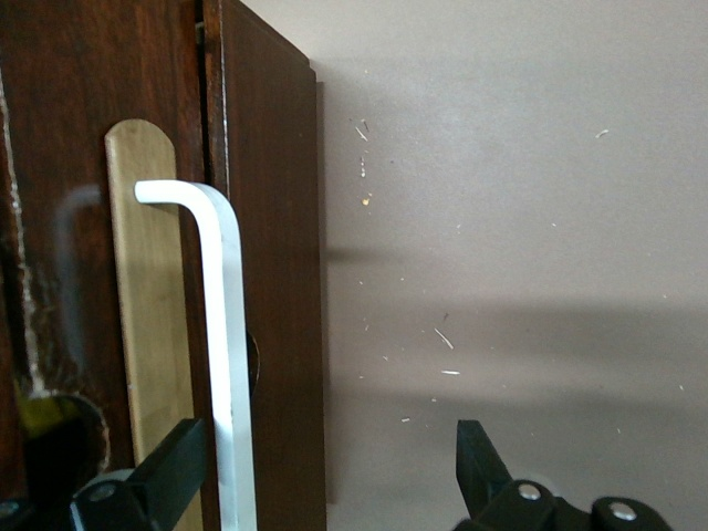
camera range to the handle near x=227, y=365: 14.1cm
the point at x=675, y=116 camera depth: 22.5cm
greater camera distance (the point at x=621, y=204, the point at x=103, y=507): the point at x=621, y=204
